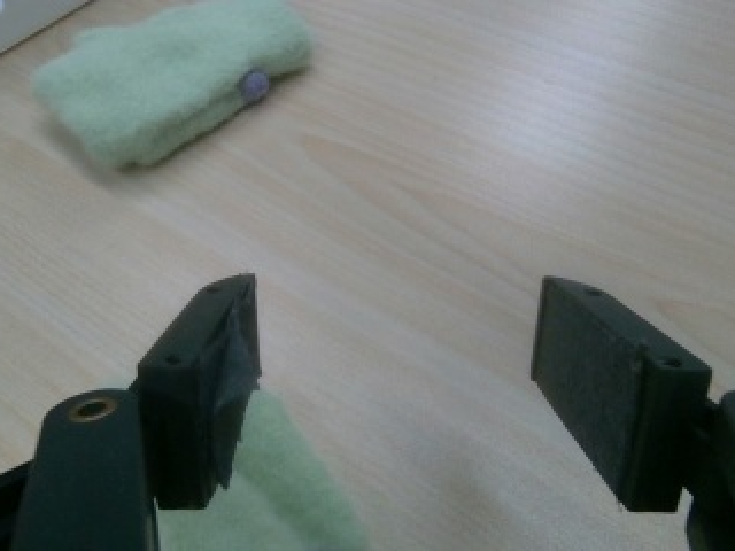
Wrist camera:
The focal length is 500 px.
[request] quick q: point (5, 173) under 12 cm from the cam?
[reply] no
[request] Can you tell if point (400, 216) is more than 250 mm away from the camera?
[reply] no
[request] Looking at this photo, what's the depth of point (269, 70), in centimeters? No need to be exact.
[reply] 22 cm
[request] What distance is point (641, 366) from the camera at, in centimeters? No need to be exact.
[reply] 7 cm
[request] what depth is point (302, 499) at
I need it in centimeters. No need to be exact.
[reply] 13 cm
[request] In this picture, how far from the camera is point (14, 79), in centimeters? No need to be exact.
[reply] 23 cm
